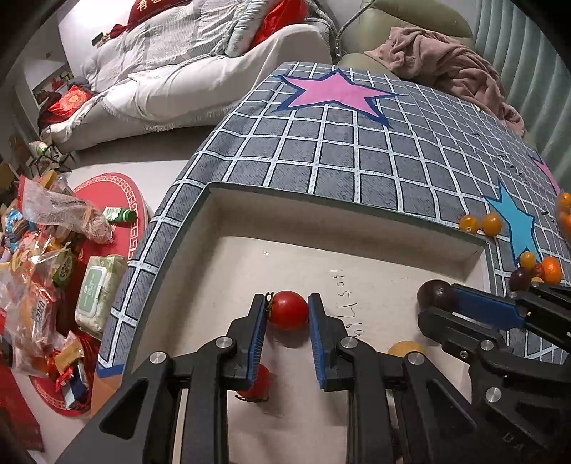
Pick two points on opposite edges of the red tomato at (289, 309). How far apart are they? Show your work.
Real span ≈ 2.1 cm
Edge pixels: (286, 329), (292, 291)
Span in the image = sqrt((292 - 286)^2 + (329 - 291)^2) = 38 px
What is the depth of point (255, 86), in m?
0.690
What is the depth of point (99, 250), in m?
0.374
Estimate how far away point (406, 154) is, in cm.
20.5
